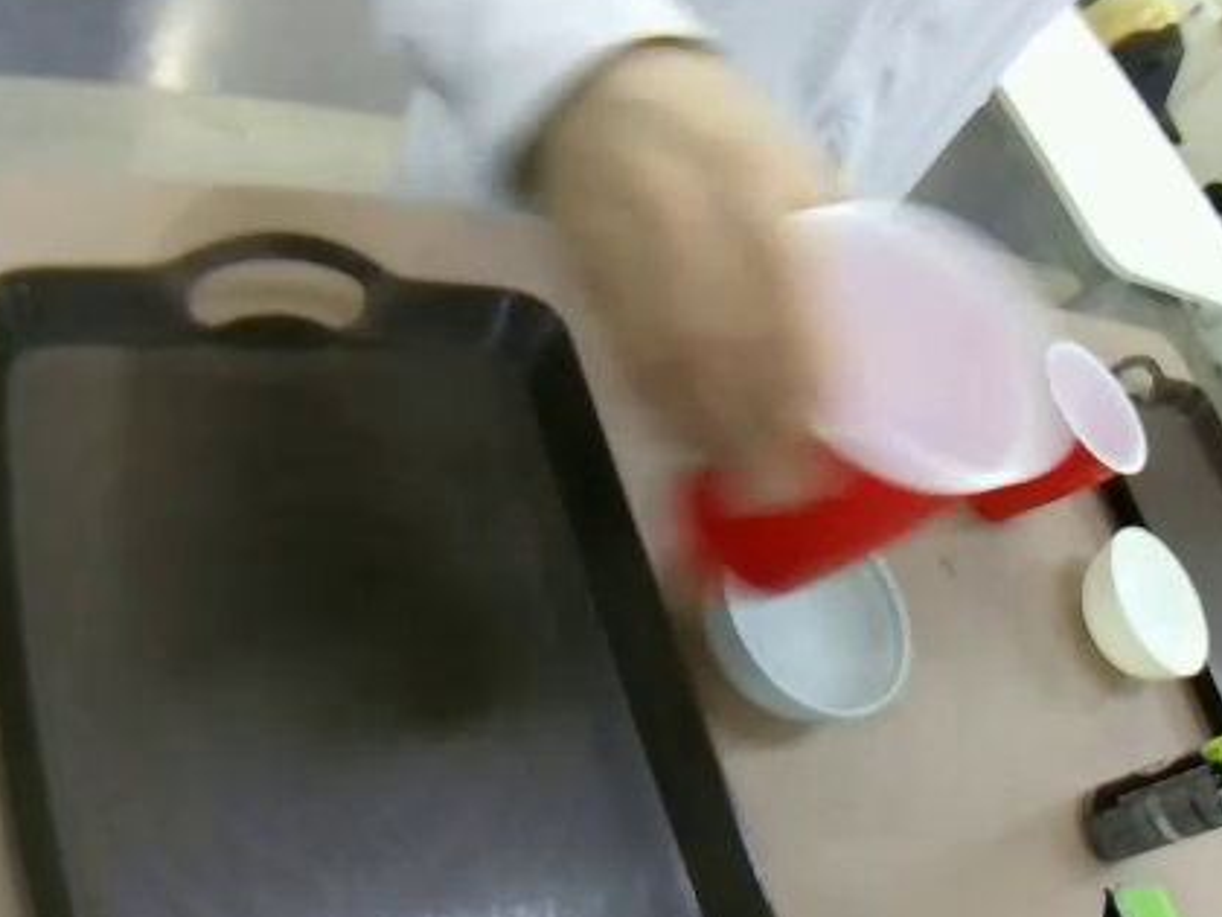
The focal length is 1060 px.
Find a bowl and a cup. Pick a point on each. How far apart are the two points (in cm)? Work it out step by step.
Bowl: pixel (1141, 606), depth ≈ 69.9 cm
Cup: pixel (1104, 432), depth ≈ 65.7 cm
Offset across the image ≈ 12.3 cm
Depth offset = 69.9 - 65.7 = 4.2 cm
Distance = sqrt(offset across the image^2 + depth offset^2) = sqrt(12.3^2 + 4.2^2) = 13.0 cm
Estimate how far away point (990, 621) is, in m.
0.663
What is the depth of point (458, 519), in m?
0.450
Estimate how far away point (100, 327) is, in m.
0.371
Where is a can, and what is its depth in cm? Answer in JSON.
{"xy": [1220, 781], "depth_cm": 55.2}
